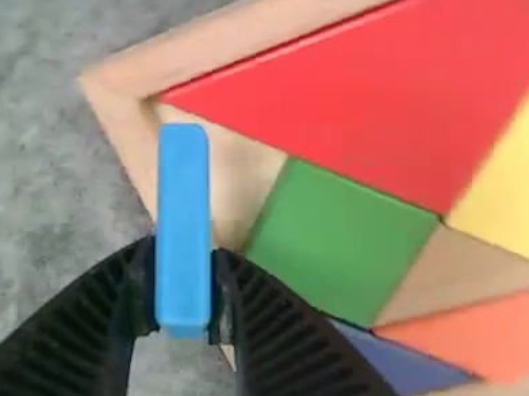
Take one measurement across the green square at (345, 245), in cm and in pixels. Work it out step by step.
Physical size ≈ 3.8 cm
Edge pixels: (265, 206), (405, 275)
Size in the image = √((405 - 265)² + (275 - 206)²) = 156 px
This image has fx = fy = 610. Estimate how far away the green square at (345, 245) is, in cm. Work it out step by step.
Depth = focal length × physical size / size in the image = 610 × 3.8 / 156 = 14.9 cm
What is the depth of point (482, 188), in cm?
13.5
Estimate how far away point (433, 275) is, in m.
0.147
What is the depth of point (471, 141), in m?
0.131
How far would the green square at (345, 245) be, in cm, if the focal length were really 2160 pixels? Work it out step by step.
Depth = focal length × physical size / size in the image = 2160 × 3.8 / 156 = 52.6 cm
